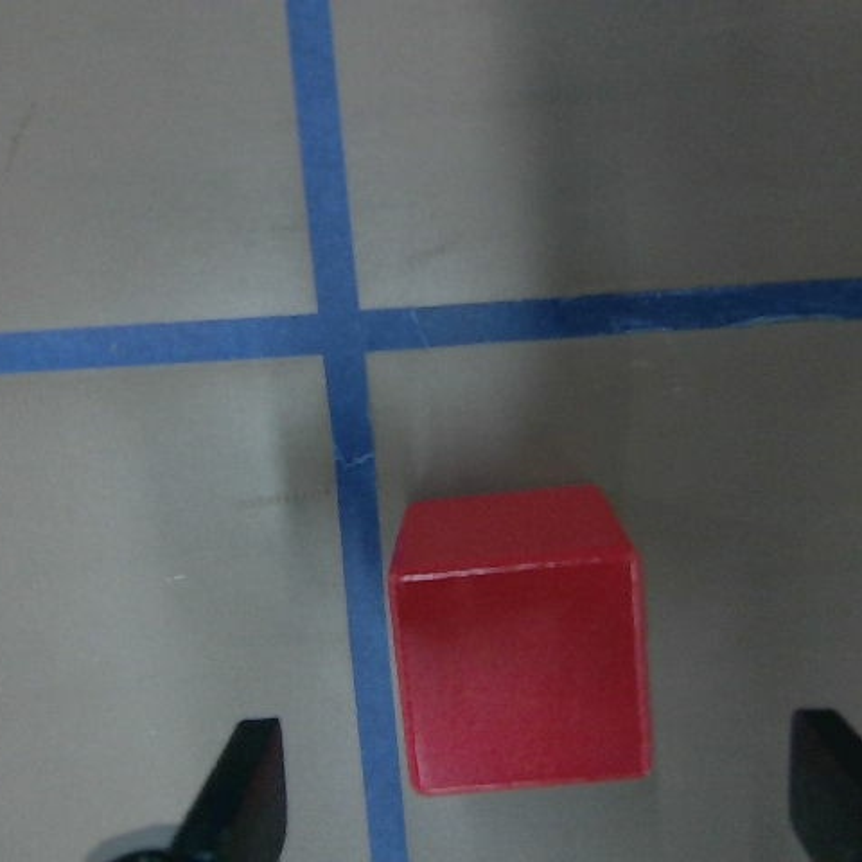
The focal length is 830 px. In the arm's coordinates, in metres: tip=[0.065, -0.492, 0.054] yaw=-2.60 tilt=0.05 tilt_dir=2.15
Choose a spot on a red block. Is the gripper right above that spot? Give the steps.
Red block: at (516, 588)
Going straight down, the gripper lands at: (530, 727)
Error right in the image ≈ -0.003 m
Error up in the image ≈ 0.028 m
Image right, in the arm's axes = (cos(yaw), sin(yaw)) = (cos(-2.60), sin(-2.60)) = (-0.857, -0.516)
Image up, in the arm's axes = (-sin(yaw), cos(yaw)) = (0.516, -0.857)
Move = error right * image right + error up * image up = -0.003 * (-0.857, -0.516) + 0.028 * (0.516, -0.857) = (0.017, -0.022) m
Goal = tip + move = (0.065, -0.492) + (0.017, -0.022) = (0.082, -0.514) m
Length of the move = sqrt(0.017^2 + (-0.022)^2) = 0.028 m
Lined up (within 0.02 m)? 0.028 >= 0.02, so no
